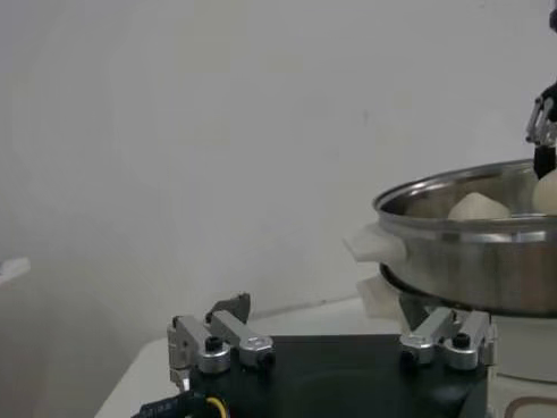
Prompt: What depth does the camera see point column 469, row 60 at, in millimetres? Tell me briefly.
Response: Along the camera's viewing axis, point column 469, row 60 is 623 mm out.

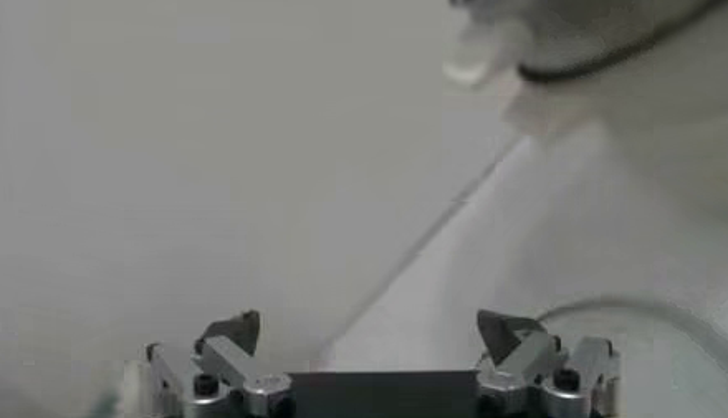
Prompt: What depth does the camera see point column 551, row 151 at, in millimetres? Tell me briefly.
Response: Along the camera's viewing axis, point column 551, row 151 is 598 mm out.

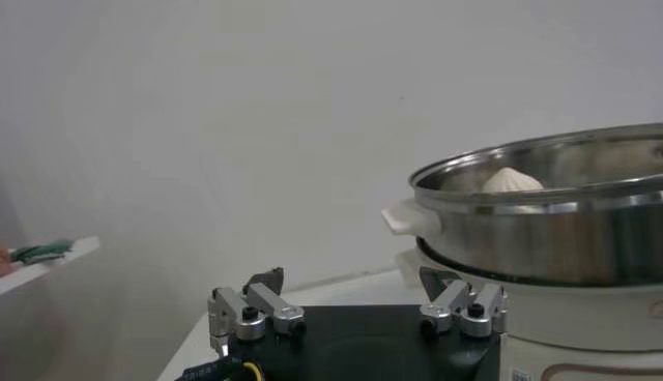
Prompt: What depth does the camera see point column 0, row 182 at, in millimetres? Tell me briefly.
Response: Along the camera's viewing axis, point column 0, row 182 is 652 mm out.

